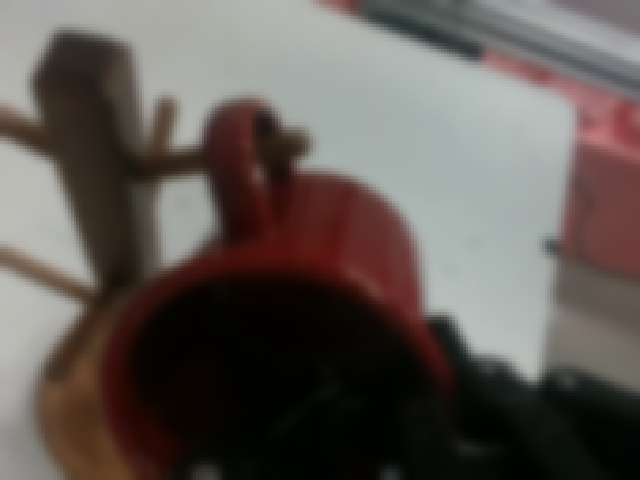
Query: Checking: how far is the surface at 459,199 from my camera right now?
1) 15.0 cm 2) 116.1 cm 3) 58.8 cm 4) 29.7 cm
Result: 3) 58.8 cm
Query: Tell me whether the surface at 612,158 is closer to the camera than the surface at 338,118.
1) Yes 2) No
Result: 2) No
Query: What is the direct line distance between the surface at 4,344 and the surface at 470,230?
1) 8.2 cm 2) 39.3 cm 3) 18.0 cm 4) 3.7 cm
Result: 2) 39.3 cm
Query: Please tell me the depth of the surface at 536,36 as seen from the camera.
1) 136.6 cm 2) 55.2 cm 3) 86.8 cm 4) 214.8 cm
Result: 3) 86.8 cm
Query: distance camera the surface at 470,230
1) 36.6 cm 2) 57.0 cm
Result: 2) 57.0 cm
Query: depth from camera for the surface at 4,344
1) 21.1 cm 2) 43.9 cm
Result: 2) 43.9 cm
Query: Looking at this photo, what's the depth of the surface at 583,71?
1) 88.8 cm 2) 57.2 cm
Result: 1) 88.8 cm
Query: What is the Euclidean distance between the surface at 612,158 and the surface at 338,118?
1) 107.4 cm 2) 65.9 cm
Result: 2) 65.9 cm
